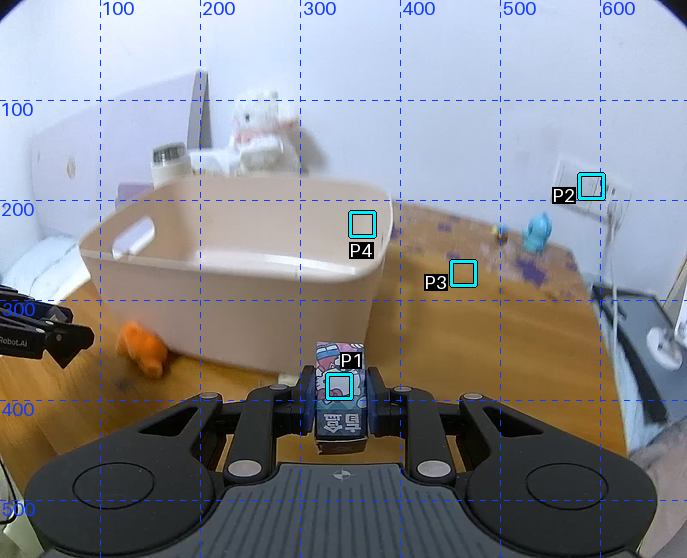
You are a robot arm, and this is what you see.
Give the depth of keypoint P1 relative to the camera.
120 mm
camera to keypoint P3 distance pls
425 mm
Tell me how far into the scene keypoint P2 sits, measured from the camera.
432 mm
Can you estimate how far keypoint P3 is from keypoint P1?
357 mm
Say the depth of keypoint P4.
363 mm
